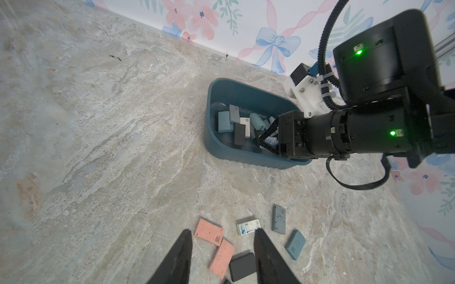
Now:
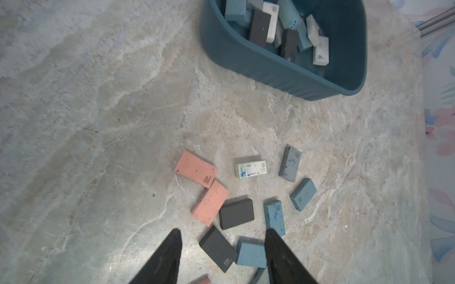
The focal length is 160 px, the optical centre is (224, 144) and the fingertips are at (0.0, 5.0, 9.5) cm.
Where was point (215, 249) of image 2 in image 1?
out of view
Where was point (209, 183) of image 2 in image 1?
[219, 242]
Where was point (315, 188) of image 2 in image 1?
[304, 238]
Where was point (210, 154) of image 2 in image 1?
[218, 219]
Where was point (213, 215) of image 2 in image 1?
[225, 268]
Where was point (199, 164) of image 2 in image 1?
[211, 227]
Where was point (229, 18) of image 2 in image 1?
[220, 131]
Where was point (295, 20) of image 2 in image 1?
[262, 125]
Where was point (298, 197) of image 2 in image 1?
[290, 247]
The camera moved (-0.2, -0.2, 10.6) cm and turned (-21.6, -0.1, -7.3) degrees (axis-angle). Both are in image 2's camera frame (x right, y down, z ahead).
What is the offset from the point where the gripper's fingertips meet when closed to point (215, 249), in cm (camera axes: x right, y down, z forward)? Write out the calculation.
Same point in image 1: out of view, so can't triangulate
Depth by eye ≈ 18.1 cm
Right of the camera ≈ -1.0 cm
Down from the camera ≈ 11.2 cm
Offset = (right, down, depth) - fingertips = (-1.0, 11.2, 18.1) - (0.0, 5.0, 9.5) = (-1.0, 6.2, 8.6) cm
Would closing now pinch that exact spot? no
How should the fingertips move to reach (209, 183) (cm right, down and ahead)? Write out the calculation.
Same point in image 1: (219, 242)
Lens distortion: small, but non-square pixels can throw off triangulation
Depth by eye ≈ 18.3 cm
Right of the camera ≈ -1.8 cm
Down from the camera ≈ 4.2 cm
Offset = (right, down, depth) - fingertips = (-1.8, 4.2, 18.3) - (0.0, 5.0, 9.5) = (-1.8, -0.8, 8.8) cm
Would closing now pinch that exact spot? no
